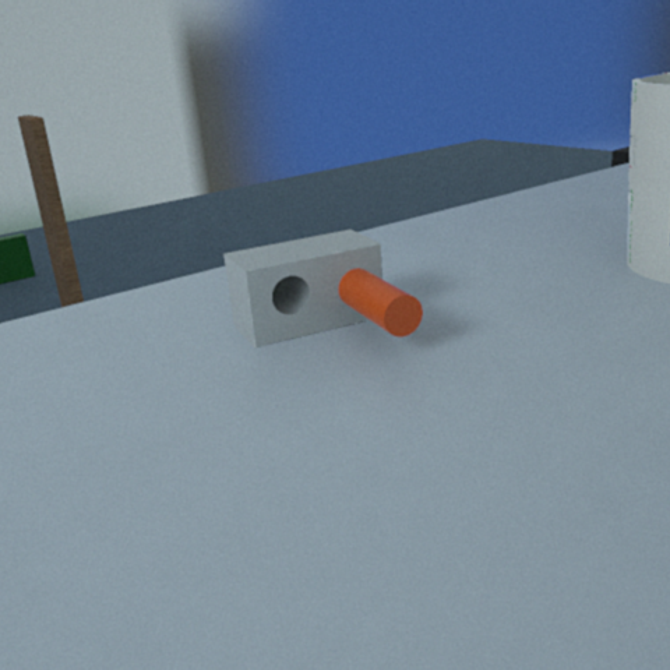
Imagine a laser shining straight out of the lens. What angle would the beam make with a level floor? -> 22°
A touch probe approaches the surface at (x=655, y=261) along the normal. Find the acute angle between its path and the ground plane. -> 2°
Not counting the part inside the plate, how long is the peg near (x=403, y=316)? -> 5.2 cm
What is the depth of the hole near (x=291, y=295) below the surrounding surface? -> 3.2 cm
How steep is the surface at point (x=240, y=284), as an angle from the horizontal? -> 89°
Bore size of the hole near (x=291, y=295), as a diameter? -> 2.1 cm
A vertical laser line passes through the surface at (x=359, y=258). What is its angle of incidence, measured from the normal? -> 90°
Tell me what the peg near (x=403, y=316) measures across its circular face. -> 2.1 cm
